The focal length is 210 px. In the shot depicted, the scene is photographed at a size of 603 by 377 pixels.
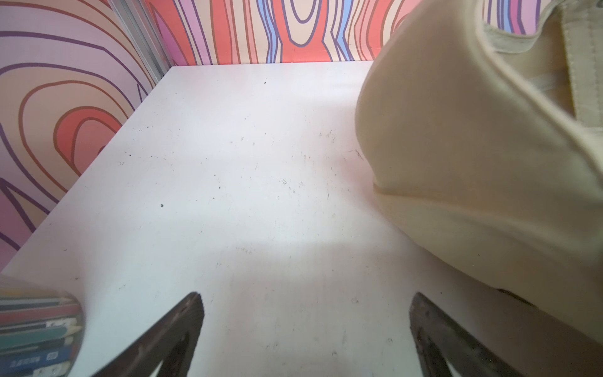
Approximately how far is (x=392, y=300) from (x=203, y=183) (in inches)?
7.68

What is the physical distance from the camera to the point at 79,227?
0.632ft

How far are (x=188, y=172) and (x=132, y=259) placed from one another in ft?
0.295

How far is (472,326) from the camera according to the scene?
0.449ft

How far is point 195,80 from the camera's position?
0.345m

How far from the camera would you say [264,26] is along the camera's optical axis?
35.8cm

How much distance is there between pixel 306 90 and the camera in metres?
0.310

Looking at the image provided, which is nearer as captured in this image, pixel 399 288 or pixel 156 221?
pixel 399 288

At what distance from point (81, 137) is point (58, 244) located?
15.0 cm

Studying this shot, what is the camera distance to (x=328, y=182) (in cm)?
20.9

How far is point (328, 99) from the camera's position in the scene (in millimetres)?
295

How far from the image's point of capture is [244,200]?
0.661ft

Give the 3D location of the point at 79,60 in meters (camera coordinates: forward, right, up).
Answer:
(0.264, -0.279, 0.147)

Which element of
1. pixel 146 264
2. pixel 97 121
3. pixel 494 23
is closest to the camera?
pixel 146 264

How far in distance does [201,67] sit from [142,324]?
370mm

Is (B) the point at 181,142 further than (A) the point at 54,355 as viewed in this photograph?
Yes

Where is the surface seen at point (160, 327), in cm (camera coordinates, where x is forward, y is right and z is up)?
(7.2, -4.9, -4.6)

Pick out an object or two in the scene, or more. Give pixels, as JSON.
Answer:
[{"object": "back beige cap", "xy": [472, 163]}]
